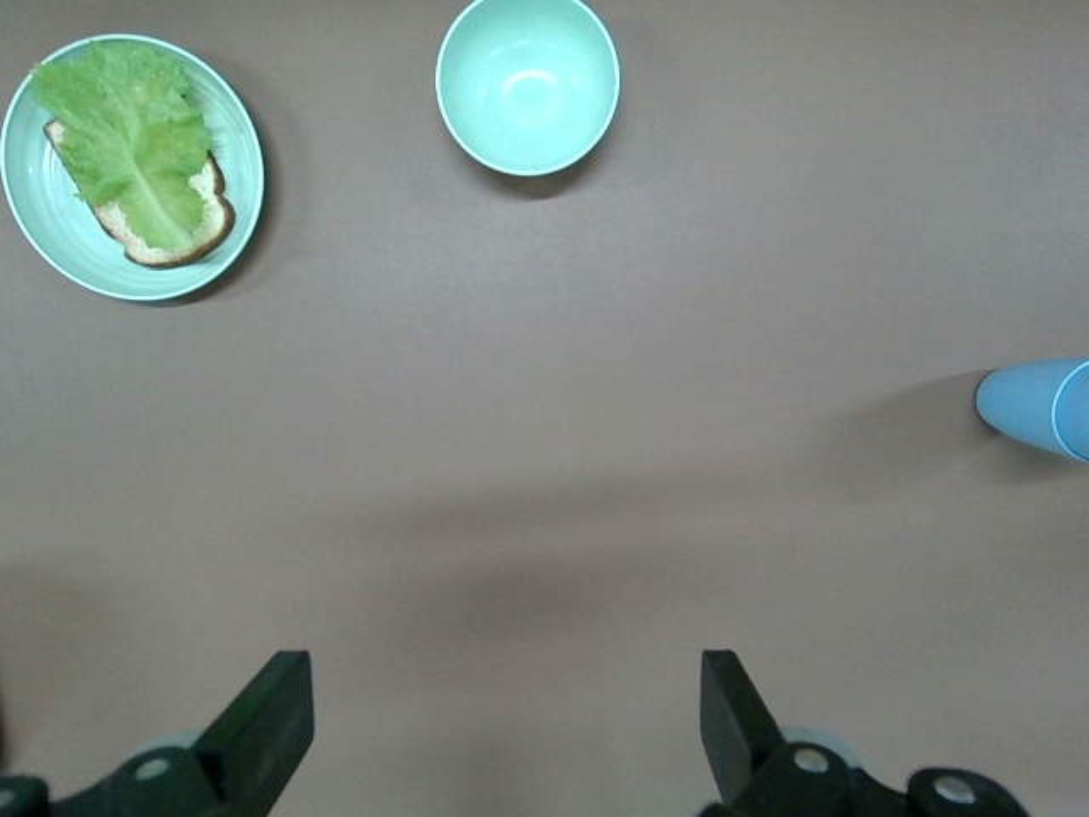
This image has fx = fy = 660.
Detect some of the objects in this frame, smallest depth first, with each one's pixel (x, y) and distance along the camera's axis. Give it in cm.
- blue cup: [1043, 404], 48.2 cm
- green lettuce leaf: [133, 138], 49.8 cm
- bread slice: [208, 182], 52.2 cm
- turquoise bowl: [526, 87], 52.7 cm
- turquoise plate: [65, 232], 52.9 cm

